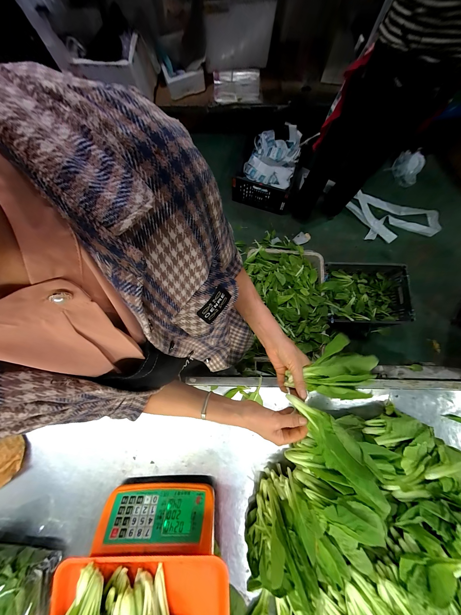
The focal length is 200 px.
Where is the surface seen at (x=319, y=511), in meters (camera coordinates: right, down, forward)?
(0.171, 0.396, 0.386)

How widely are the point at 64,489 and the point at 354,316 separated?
1.318 m

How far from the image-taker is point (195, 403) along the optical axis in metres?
0.373

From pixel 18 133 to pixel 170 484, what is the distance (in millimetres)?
609

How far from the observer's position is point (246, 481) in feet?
1.551

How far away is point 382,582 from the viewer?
0.350m

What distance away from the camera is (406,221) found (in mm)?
1489

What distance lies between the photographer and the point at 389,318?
1.144 metres

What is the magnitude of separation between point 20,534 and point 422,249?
7.619 ft

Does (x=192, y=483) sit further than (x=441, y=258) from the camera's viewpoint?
No

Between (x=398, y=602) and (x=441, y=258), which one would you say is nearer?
(x=398, y=602)

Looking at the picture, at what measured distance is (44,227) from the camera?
12.6cm

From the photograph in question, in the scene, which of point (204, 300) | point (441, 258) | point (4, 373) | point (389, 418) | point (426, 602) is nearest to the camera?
point (4, 373)

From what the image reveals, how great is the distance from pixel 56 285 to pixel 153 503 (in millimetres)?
525

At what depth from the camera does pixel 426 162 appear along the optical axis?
5.178 feet

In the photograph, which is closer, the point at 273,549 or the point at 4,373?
the point at 4,373

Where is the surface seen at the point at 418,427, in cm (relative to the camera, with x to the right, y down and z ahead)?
(41.5, 26.6, 44.0)

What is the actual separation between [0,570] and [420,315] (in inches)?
80.16

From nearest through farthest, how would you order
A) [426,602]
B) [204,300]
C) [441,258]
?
[204,300]
[426,602]
[441,258]

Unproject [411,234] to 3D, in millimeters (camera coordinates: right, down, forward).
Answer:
(1338, -538, 1469)

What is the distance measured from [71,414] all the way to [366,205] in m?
2.002

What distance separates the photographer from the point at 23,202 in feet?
0.380

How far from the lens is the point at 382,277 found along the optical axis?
3.976 feet
